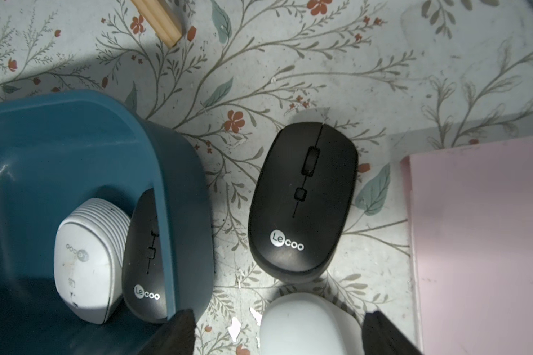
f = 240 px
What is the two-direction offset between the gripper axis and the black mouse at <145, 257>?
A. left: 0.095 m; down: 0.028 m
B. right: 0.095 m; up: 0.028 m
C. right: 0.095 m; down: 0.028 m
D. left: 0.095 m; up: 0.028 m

A. left: 0.095 m; down: 0.028 m

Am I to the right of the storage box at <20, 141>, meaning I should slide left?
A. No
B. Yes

B. Yes

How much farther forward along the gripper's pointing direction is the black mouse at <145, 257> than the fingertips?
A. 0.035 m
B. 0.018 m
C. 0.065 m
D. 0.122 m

C. 0.065 m

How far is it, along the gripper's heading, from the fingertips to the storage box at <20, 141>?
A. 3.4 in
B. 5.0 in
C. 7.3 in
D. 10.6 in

B. 5.0 in

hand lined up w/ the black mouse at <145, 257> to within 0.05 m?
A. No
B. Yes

A. No

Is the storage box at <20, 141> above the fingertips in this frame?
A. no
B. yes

B. yes

